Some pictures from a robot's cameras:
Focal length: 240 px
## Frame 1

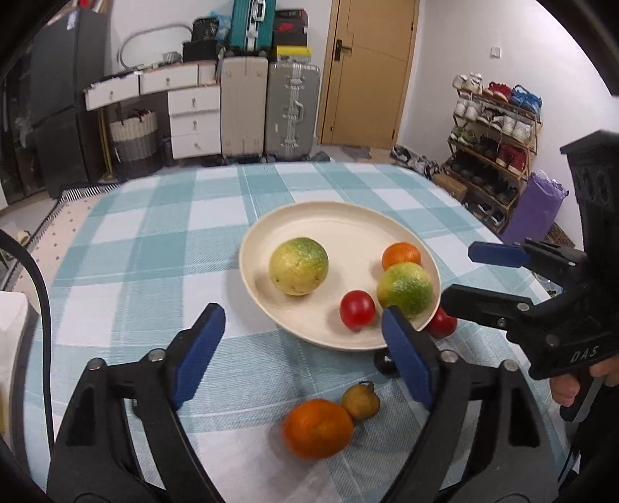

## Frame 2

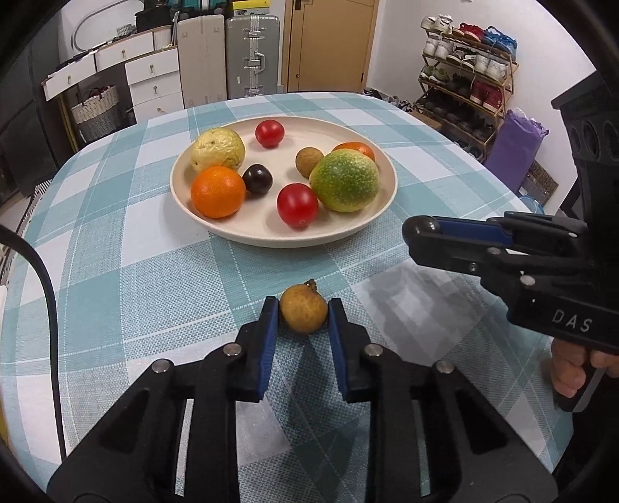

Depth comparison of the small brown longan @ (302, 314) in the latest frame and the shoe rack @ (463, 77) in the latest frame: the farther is the shoe rack.
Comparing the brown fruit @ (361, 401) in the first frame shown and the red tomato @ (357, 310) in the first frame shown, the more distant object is the red tomato.
